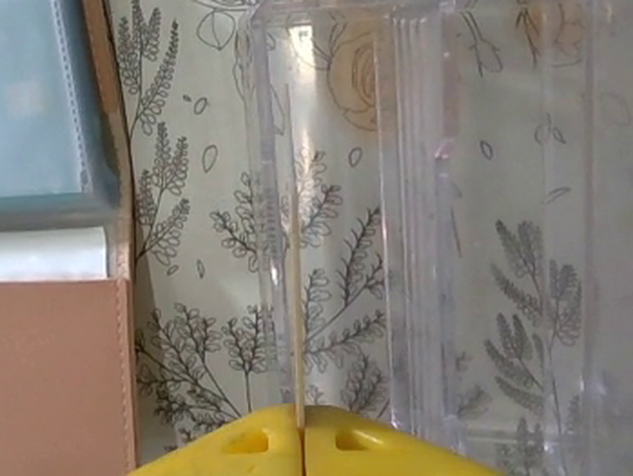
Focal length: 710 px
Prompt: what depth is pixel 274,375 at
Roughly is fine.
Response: Estimated at 19 cm.

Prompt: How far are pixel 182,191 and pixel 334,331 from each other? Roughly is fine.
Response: About 5 cm apart.

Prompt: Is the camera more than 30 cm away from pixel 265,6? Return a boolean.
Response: False

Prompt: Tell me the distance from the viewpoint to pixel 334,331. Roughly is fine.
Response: It's about 18 cm away.

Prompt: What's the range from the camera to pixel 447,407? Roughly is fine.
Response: The depth is 18 cm.

